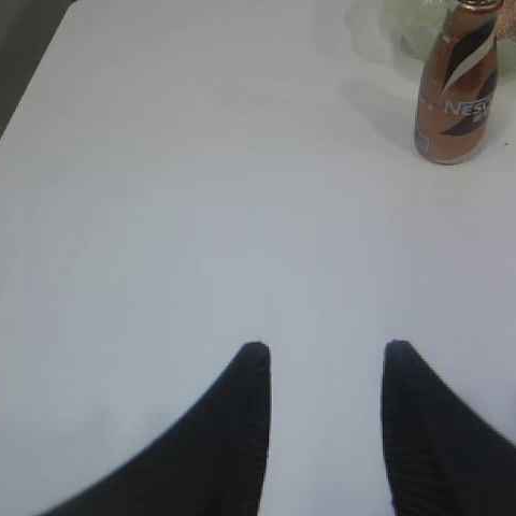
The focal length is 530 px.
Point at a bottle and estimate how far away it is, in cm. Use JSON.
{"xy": [460, 70], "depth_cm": 38.6}
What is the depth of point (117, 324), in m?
0.377
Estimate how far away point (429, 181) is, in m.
0.447
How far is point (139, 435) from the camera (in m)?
0.328
